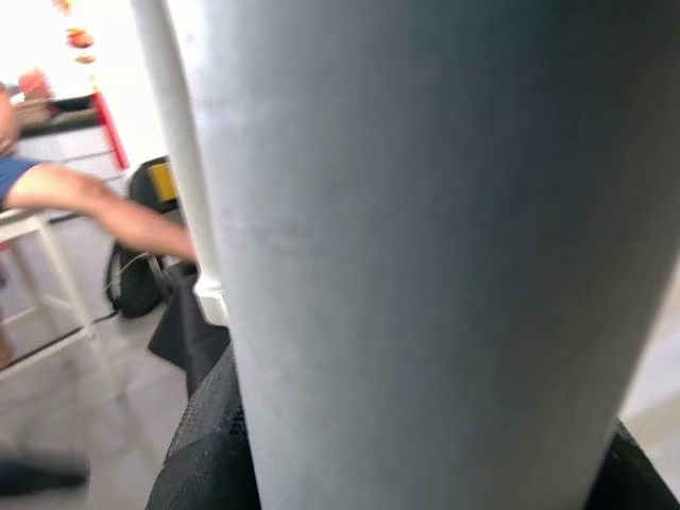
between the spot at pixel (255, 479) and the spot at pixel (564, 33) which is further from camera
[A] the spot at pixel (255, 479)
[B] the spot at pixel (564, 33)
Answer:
[A] the spot at pixel (255, 479)
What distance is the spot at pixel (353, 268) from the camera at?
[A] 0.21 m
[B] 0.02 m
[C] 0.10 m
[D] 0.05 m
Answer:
[D] 0.05 m
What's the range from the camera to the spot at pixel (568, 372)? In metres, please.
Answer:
0.05 m
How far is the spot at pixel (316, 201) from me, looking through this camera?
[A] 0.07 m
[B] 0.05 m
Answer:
[B] 0.05 m
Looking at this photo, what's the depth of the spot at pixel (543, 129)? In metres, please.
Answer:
0.04 m
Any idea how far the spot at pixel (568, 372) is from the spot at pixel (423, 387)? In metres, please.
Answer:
0.02 m
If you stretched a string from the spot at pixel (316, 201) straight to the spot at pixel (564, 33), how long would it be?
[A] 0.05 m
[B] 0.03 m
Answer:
[B] 0.03 m
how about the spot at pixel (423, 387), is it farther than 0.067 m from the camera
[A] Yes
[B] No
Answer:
[B] No
